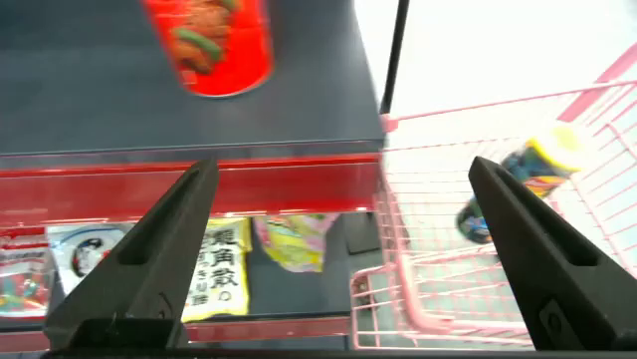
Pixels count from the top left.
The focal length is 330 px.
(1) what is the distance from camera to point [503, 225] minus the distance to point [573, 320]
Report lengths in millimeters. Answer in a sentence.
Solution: It's 29 mm deeper.
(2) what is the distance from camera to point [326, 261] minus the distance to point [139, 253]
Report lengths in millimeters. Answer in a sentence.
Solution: It's 419 mm deeper.
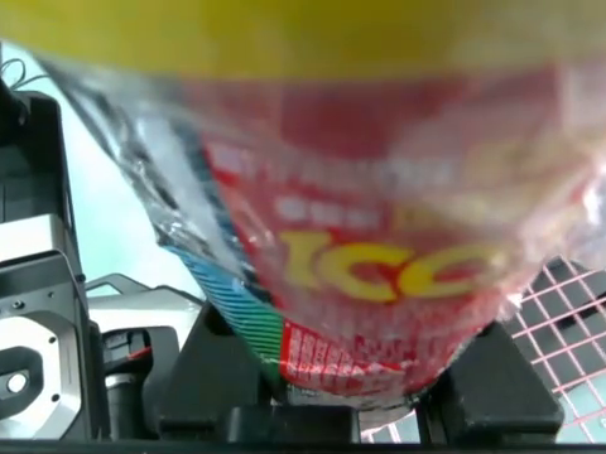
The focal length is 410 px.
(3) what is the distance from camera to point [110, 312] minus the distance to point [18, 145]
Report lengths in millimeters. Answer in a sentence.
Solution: It's 269 mm deeper.
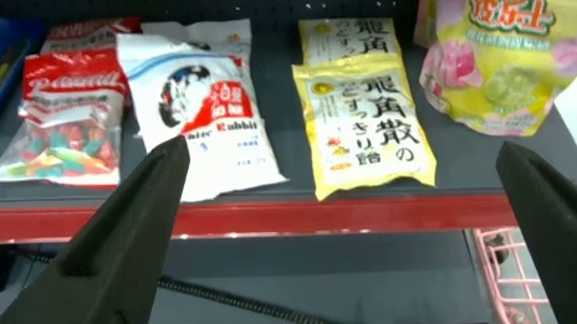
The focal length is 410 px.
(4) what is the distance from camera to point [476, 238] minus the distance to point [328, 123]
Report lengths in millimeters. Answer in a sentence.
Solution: It's 265 mm deeper.
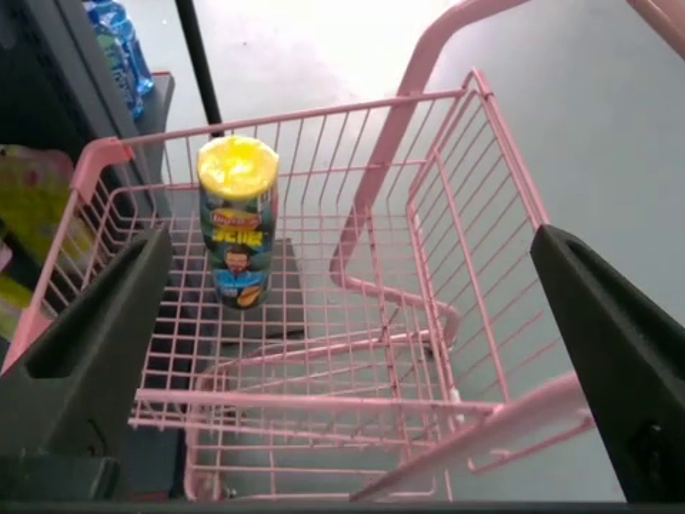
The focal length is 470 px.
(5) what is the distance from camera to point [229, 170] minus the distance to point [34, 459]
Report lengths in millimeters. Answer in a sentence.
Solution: It's 282 mm deeper.
